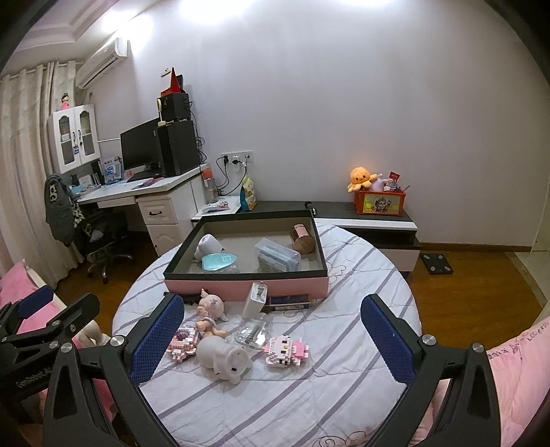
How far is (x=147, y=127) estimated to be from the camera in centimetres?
130.6

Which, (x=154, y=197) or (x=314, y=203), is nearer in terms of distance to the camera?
(x=154, y=197)

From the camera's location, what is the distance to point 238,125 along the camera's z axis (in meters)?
1.365

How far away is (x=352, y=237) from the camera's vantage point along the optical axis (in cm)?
48.4

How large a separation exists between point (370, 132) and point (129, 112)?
208.9 centimetres

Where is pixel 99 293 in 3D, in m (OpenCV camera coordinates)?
(-1.467, 0.497, 1.330)

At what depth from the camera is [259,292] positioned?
0.299 meters

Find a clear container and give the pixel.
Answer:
[277,255]

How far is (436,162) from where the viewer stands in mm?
1146

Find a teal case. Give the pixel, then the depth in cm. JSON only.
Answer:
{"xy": [218, 262], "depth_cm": 38.2}

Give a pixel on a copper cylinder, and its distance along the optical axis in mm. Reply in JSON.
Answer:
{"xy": [303, 239], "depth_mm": 428}

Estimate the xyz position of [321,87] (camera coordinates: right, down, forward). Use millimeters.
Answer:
(336, -977, 1120)

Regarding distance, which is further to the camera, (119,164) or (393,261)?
(119,164)

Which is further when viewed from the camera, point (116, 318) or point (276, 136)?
point (276, 136)

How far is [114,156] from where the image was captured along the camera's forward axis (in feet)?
5.581

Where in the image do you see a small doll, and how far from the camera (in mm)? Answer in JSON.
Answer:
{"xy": [211, 315], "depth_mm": 293}

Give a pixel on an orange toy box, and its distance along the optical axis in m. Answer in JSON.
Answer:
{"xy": [379, 203], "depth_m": 1.218}

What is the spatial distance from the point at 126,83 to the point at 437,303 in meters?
3.125

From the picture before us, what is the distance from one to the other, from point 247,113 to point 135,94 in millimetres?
1170

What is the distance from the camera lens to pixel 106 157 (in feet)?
5.682

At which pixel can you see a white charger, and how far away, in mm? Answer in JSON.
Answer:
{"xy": [255, 298], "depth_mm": 294}

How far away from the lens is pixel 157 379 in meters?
0.210

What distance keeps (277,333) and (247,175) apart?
1.402 meters
